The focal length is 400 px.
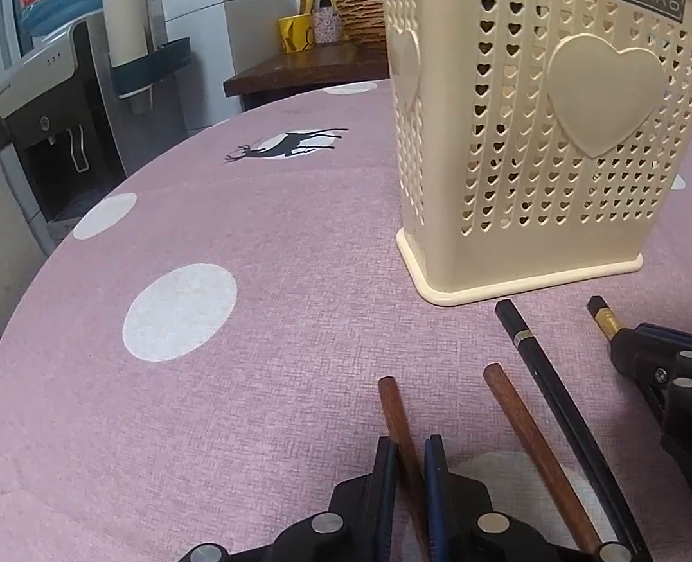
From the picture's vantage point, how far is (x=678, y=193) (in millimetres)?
241

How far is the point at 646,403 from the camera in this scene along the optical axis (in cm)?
11.8

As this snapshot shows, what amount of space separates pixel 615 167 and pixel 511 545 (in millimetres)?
149

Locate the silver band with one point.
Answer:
(523, 336)

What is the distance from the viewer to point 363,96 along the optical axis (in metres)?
0.445

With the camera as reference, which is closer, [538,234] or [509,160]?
[509,160]

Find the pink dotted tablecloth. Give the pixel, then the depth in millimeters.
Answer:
[256, 219], 251 millimeters

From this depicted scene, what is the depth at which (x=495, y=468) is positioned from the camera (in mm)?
113

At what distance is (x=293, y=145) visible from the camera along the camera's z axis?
34.3cm

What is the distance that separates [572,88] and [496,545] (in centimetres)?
13.6

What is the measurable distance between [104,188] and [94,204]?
69mm

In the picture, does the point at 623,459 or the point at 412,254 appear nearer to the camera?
the point at 623,459

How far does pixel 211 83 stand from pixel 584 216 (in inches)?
34.97

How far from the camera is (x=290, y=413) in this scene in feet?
0.464

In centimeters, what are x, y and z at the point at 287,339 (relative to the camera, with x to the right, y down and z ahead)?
(-2.6, 2.5, 17.0)

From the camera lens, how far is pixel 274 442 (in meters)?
0.133

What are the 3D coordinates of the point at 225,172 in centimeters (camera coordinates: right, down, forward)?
(-10.5, -9.5, 32.1)

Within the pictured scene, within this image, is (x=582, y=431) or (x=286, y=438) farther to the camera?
(x=286, y=438)

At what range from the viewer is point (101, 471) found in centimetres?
13.1
